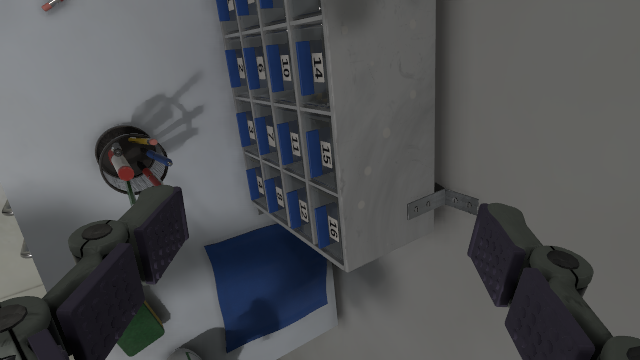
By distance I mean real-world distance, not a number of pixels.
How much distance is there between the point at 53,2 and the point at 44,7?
1.2 centimetres

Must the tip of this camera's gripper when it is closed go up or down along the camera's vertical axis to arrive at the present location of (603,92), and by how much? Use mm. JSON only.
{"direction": "up", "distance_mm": 95}

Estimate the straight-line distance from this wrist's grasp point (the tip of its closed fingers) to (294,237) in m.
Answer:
0.648

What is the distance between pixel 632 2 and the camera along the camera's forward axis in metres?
0.308

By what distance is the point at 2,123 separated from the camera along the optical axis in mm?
481

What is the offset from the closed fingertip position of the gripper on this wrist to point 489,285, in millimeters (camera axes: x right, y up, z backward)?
(52, -20, 18)

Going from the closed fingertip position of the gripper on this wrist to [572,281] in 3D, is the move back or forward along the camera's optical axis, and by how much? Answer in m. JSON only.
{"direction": "back", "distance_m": 0.043}

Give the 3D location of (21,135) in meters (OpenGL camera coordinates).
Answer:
(-0.396, 0.059, -0.495)

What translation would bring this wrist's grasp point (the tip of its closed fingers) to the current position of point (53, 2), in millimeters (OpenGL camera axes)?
(-342, 240, -335)

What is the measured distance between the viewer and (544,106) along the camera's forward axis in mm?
389

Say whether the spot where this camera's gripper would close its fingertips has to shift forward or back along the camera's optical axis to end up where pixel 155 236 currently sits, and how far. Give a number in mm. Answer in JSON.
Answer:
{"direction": "back", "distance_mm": 20}

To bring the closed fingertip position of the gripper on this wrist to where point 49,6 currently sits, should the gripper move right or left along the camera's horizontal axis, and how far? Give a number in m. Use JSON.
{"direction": "left", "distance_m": 0.346}

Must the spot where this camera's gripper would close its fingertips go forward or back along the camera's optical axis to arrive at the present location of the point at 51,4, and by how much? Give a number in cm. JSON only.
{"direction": "forward", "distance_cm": 33.5}

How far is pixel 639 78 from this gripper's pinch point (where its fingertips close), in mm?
338

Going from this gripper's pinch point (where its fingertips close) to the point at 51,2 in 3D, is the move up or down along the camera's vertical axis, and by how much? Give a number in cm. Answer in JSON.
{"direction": "up", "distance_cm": 24.0}

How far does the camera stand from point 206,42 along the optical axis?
1.947 feet

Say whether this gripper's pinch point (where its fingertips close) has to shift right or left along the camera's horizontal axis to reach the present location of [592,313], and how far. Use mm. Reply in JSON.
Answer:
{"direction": "right", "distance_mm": 62}

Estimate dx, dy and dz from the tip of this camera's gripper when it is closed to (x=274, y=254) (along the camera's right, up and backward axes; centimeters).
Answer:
(-9.5, -13.7, -61.9)
